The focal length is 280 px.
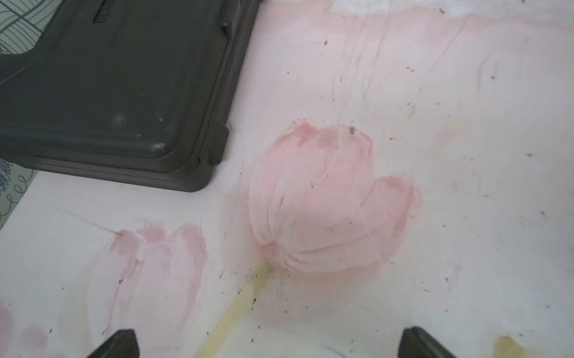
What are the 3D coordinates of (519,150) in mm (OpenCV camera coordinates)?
(147, -17, 188)

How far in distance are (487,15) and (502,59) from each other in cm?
4.2

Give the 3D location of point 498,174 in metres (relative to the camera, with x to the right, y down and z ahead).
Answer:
(0.131, -0.003, 0.183)

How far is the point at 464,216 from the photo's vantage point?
176 mm

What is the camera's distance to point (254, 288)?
0.573 feet

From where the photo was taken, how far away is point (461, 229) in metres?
0.173

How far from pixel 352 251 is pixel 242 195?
3.28 inches

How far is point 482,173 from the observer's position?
185 mm

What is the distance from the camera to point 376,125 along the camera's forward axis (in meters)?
0.209

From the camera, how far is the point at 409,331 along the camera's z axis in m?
0.093

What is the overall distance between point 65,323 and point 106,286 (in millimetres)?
35

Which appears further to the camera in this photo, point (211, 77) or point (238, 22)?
point (238, 22)

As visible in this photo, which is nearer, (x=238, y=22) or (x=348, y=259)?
(x=348, y=259)

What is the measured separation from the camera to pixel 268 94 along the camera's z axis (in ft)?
0.766

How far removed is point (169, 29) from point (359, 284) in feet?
0.642

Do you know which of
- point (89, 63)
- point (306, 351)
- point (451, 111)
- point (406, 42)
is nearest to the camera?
point (306, 351)

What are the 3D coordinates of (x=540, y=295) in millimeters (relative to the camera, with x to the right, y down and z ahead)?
(134, 58, 155)

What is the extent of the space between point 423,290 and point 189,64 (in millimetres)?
188

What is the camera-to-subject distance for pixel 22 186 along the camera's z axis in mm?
266

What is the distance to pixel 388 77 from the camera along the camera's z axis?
224 mm

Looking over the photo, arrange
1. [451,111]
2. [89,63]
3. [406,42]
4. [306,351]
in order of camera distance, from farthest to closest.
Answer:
[406,42] > [451,111] > [89,63] > [306,351]

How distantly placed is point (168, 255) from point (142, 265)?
0.020 m

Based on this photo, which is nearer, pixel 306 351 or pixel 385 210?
pixel 306 351
